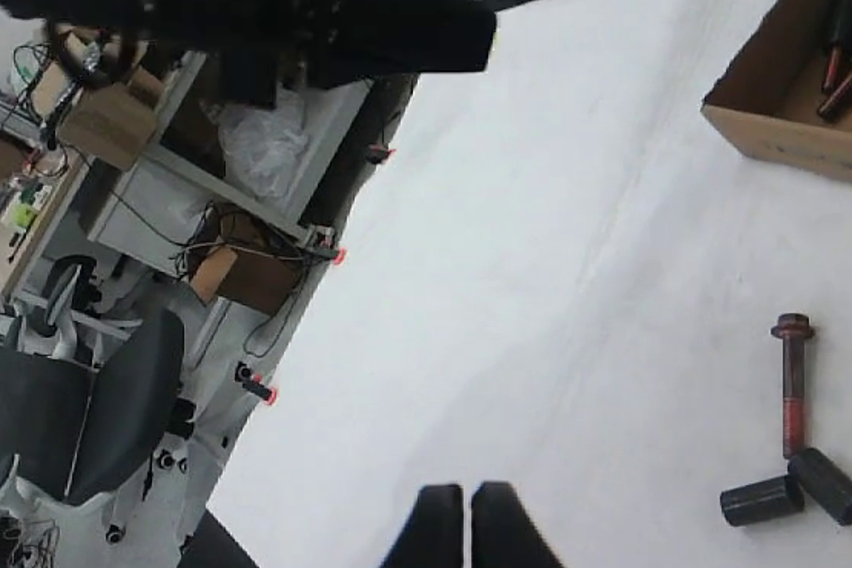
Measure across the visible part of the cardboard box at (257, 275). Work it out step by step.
Physical size ≈ 33.4 cm
Opposite edges: (200, 244), (290, 293)
Size in pixels = √((290 − 200)² + (293 − 244)²) = 102 px
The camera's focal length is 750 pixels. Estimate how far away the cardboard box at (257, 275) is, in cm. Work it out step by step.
Depth = focal length × physical size / size in pixels = 750 × 33.4 / 102 = 245.6 cm
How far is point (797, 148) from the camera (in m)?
0.415
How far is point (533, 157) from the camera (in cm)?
63.7
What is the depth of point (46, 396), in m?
2.268
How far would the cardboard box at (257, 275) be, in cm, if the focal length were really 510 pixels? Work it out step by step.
Depth = focal length × physical size / size in pixels = 510 × 33.4 / 102 = 167.0 cm
